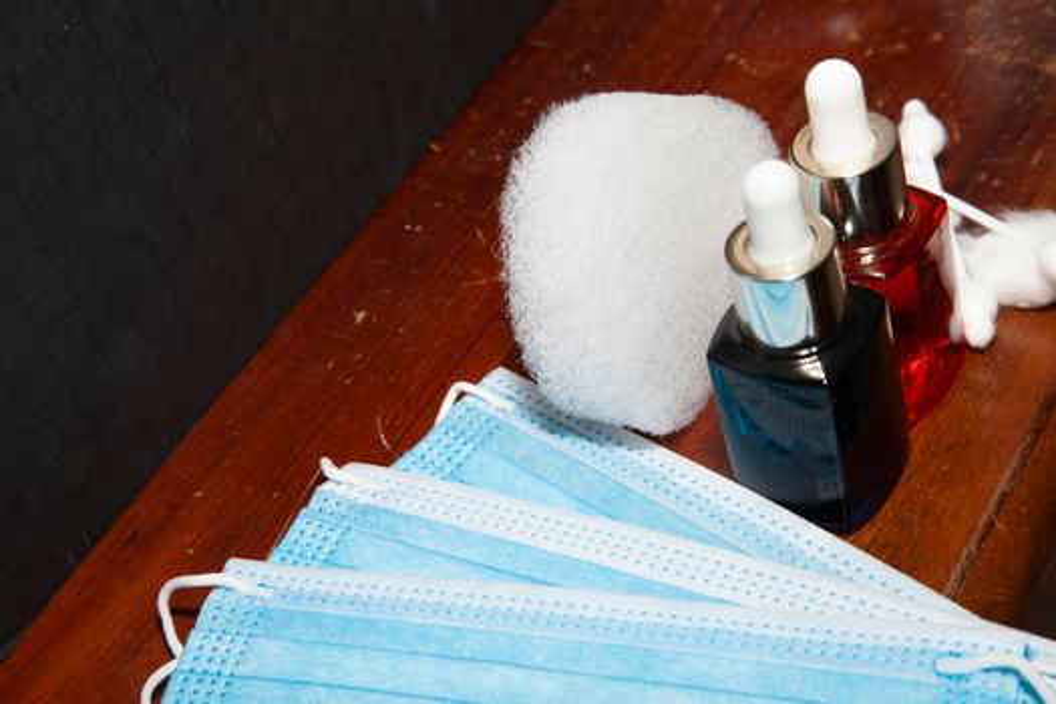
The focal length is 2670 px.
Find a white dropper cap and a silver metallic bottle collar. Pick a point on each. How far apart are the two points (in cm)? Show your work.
White dropper cap: pixel (775, 214), depth ≈ 57.9 cm
Silver metallic bottle collar: pixel (789, 290), depth ≈ 58.8 cm
Offset in the image plane ≈ 1.7 cm
Depth offset = 58.8 − 57.9 = 0.9 cm
Total distance = √(offset in the image plane² + depth offset²) = √(1.7² + 0.9²) = 1.9 cm
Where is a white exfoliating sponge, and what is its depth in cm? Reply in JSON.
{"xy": [626, 250], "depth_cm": 62.7}
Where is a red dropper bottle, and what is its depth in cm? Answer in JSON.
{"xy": [877, 224], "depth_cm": 62.1}
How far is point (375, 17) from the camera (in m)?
0.78
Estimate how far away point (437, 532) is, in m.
0.65
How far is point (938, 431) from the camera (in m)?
0.65
